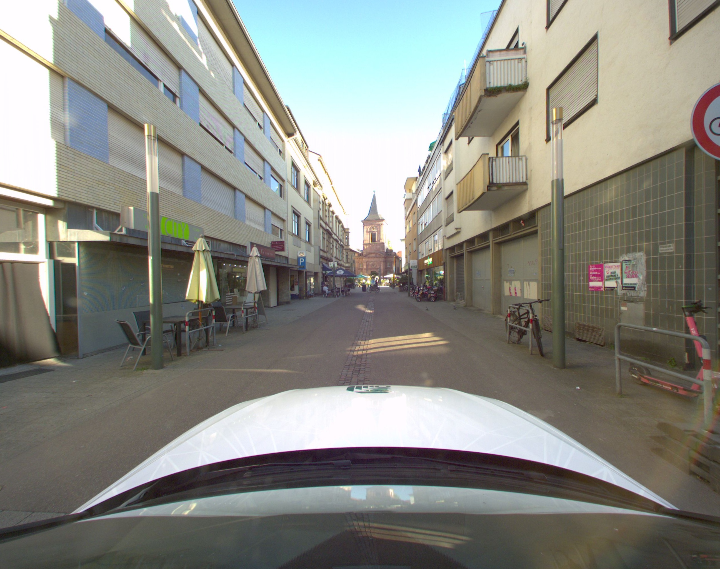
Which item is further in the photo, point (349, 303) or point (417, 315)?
point (349, 303)

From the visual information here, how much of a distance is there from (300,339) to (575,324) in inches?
281

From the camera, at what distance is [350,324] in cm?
979

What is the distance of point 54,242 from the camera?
5.65 meters

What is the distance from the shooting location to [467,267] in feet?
50.2

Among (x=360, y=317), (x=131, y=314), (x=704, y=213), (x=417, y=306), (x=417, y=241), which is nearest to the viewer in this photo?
(x=704, y=213)

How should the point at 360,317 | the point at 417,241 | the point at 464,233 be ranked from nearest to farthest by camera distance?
the point at 360,317, the point at 464,233, the point at 417,241

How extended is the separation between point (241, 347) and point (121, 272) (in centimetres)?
351

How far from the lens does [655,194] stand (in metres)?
4.81

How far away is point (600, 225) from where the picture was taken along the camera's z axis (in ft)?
19.8

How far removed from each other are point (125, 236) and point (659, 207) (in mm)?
10577

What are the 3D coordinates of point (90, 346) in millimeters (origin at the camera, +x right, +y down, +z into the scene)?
(-5967, 1356, 5857)

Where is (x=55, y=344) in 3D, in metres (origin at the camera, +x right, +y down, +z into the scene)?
(-6.23, 1.22, 5.43)

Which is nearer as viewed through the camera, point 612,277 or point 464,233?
point 612,277

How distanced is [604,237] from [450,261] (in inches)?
511

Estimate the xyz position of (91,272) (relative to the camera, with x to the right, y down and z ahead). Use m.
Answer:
(-5.98, -0.22, 5.89)

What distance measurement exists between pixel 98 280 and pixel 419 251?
27930 millimetres

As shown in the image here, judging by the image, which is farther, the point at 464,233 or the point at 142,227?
the point at 464,233

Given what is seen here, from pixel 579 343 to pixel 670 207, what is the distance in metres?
3.18

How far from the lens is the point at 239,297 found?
520 inches

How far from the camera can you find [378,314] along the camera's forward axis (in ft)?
44.2

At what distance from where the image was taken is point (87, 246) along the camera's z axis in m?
5.82

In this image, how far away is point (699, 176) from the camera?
14.1ft
